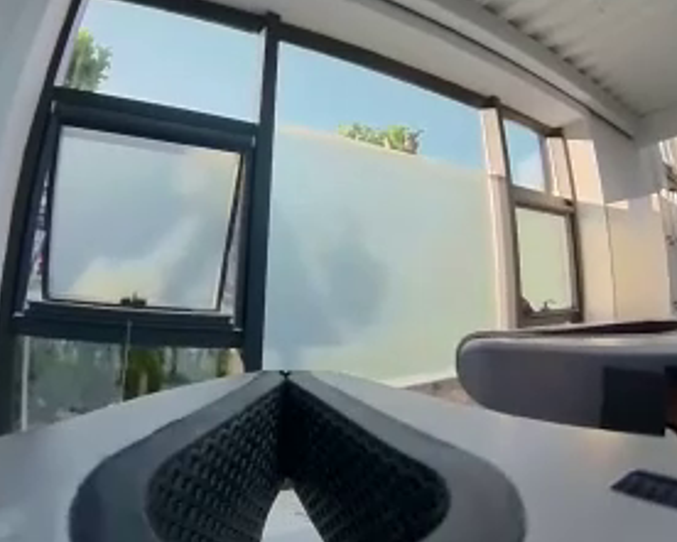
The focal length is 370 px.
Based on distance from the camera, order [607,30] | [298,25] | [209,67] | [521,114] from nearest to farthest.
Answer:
[209,67], [298,25], [607,30], [521,114]

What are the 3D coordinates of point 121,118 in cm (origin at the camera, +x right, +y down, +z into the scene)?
(-81.7, -55.6, 116.2)

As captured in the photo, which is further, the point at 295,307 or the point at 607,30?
the point at 607,30

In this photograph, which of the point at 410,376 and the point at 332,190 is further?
the point at 410,376

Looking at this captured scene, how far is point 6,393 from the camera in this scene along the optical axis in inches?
39.16

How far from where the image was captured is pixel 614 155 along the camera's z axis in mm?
2793

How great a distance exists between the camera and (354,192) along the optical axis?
5.926 ft

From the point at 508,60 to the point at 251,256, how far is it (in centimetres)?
202.5

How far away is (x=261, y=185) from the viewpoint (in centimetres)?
145.7

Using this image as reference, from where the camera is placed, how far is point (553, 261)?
2.689 meters

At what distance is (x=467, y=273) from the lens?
7.217ft

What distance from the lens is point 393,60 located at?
6.363 feet

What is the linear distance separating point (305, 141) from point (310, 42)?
1.812 feet

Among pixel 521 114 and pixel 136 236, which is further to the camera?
pixel 521 114

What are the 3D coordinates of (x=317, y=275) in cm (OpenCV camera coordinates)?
(-9.3, 2.4, 169.8)

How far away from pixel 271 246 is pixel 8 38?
4.206 feet

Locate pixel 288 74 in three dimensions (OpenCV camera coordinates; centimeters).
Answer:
(-22.8, -95.4, 162.6)

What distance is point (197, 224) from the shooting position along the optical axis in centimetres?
158.0

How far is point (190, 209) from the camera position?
154.7 centimetres

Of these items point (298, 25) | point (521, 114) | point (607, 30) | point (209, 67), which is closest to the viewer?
point (209, 67)

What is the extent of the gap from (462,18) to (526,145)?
4.214 feet

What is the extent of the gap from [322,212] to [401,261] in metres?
0.509

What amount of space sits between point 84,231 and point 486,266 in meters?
2.205
